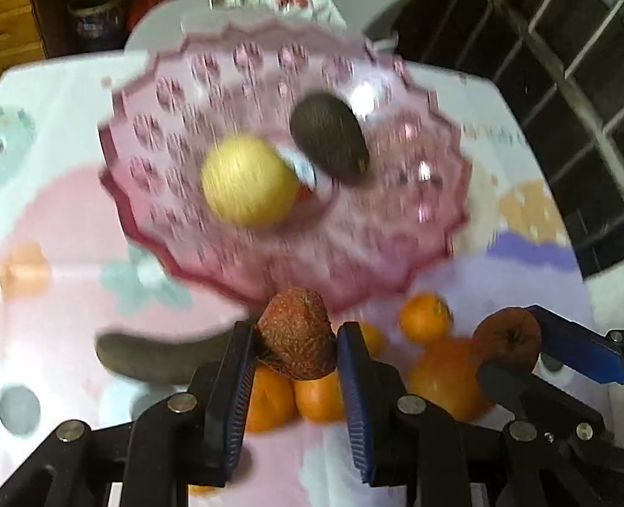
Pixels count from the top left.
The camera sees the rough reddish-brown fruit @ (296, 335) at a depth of 11.7 cm.
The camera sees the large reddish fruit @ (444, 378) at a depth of 21.6 cm.
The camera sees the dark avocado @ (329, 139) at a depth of 27.9 cm.
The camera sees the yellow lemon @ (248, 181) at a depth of 22.4 cm.
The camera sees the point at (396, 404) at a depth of 8.5 cm.
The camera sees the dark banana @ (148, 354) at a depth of 19.5 cm.
